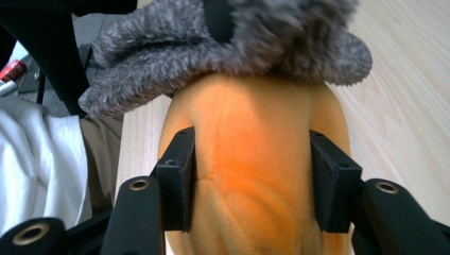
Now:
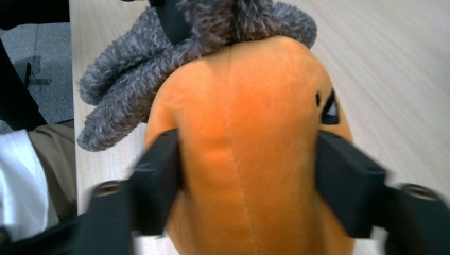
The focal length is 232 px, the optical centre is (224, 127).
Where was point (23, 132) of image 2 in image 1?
[76, 118]
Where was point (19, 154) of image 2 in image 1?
[69, 140]
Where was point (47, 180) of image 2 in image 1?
[88, 170]
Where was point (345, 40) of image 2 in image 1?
[428, 77]
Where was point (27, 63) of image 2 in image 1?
[90, 47]
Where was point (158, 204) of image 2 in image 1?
on the gripper
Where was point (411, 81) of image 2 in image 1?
out of view
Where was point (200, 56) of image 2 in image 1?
moved
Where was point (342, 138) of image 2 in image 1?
on the gripper
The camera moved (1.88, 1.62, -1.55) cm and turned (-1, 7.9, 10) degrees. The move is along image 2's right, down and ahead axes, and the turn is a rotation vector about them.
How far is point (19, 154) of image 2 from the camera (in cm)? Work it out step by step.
In image 1: (69, 140)
Lens distortion: small
Corrected for the turn = (69, 140) rotated by (1, -7.9, -10) degrees = (23, 170)
Parallax in y = 170 - 154 = 16 px
Pixels from centre = 170 - 127 = 43 px
Depth = (focal length × move down - pixels from centre × move ahead) / parallax = (232 × 1.62 - 43 × (-1.55)) / 16 = (375.84 - (-66.65)) / 16 = 442.49 / 16 = 27.7 cm
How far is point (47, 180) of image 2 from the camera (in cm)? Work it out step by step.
In image 1: (88, 170)
Lens distortion: small
Corrected for the turn = (88, 170) rotated by (1, -7.9, -10) degrees = (52, 198)
Parallax in y = 198 - 180 = 18 px
Pixels from centre = 198 - 127 = 71 px
Depth = (focal length × move down - pixels from centre × move ahead) / parallax = (232 × 1.62 - 71 × (-1.55)) / 18 = (375.84 - (-110.05)) / 18 = 485.89 / 18 = 27.0 cm
